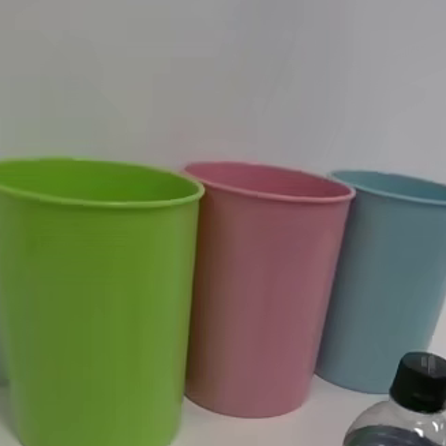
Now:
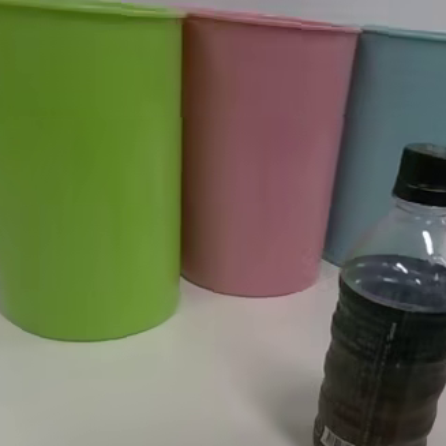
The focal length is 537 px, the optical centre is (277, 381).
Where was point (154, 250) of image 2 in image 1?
[164, 387]
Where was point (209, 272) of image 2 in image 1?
[211, 394]
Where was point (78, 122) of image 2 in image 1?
[107, 290]
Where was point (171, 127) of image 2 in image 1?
[186, 283]
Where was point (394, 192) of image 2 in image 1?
[391, 394]
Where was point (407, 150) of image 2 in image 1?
[402, 363]
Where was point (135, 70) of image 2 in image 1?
[160, 246]
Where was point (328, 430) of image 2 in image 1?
out of view
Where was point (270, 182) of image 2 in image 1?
[271, 321]
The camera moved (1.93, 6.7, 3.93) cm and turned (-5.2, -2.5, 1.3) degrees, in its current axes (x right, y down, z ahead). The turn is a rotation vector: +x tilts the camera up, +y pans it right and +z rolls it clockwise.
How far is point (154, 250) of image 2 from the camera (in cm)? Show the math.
Match in image 1: (164, 387)
Lens distortion: small
Corrected for the turn = (164, 387) rotated by (5.2, 2.5, -1.3) degrees = (188, 341)
Disparity in y = 341 - 250 = 91 px
Pixels from centre = 341 - 381 = -40 px
Depth = (focal length * move down - pixels from centre * move ahead) / disparity = (537 * 6.7 - (-40) * 3.93) / 91 = (3597.9 - (-157.2)) / 91 = 3755.1 / 91 = 41.3 cm
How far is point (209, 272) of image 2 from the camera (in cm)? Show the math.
Match in image 1: (211, 394)
Lens distortion: small
Corrected for the turn = (211, 394) rotated by (5.2, 2.5, -1.3) degrees = (234, 346)
Disparity in y = 346 - 272 = 74 px
Pixels from centre = 346 - 381 = -35 px
Depth = (focal length * move down - pixels from centre * move ahead) / disparity = (537 * 6.7 - (-35) * 3.93) / 74 = (3597.9 - (-137.55)) / 74 = 3735.45 / 74 = 50.5 cm
